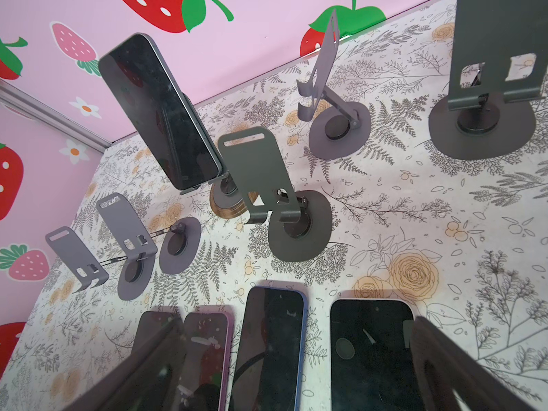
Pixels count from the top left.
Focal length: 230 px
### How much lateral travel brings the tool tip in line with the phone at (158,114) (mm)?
left by 148 mm

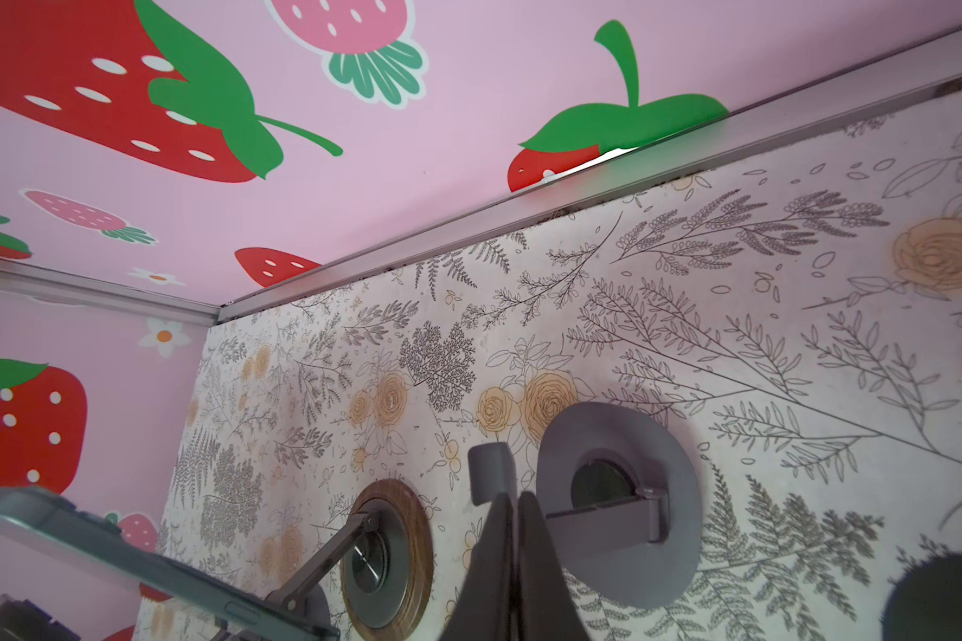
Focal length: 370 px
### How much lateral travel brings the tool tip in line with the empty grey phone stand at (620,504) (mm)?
right by 45 mm

